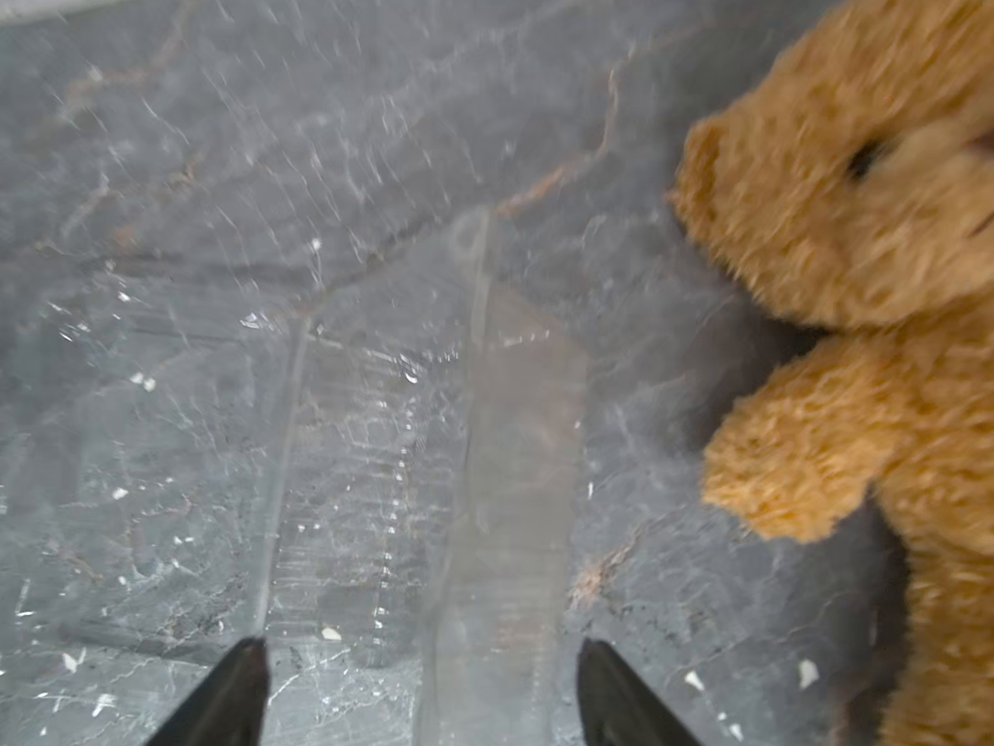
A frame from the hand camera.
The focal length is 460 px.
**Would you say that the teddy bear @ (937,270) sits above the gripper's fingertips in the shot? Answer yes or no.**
Yes.

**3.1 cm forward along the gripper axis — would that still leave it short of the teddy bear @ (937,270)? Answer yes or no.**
yes

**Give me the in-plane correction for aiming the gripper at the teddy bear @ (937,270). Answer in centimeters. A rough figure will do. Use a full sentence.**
Relative to where the gripper currently aims, the teddy bear @ (937,270) lies 15 cm right and 6 cm up.

